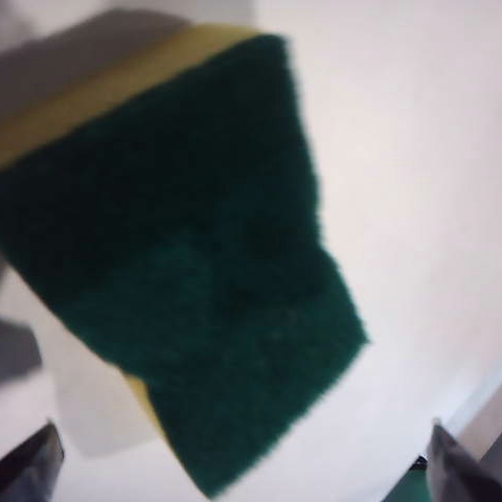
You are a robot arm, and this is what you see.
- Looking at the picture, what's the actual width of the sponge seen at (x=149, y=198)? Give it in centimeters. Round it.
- The breadth of the sponge seen at (x=149, y=198) is about 7 centimeters.
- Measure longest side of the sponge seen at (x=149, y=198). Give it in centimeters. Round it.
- The actual length of the sponge seen at (x=149, y=198) is close to 10 centimeters.
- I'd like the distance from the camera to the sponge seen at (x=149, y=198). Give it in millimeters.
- The sponge seen at (x=149, y=198) sits 94 millimeters from the camera.
